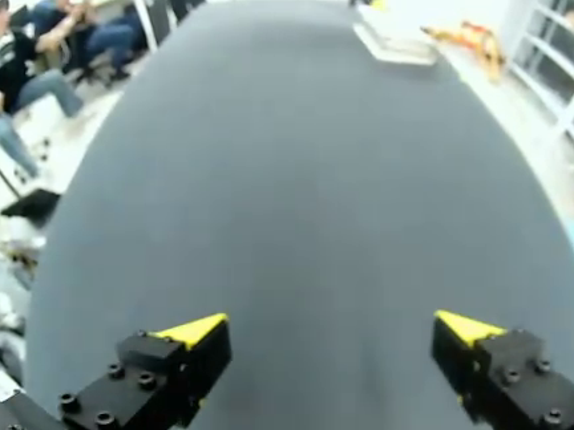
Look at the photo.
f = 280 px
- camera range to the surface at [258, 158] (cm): 31.7
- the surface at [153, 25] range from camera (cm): 191.6
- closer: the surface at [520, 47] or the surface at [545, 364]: surface at [545, 364]
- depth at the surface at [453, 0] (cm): 193.0
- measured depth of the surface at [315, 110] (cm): 37.1
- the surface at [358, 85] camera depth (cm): 41.6
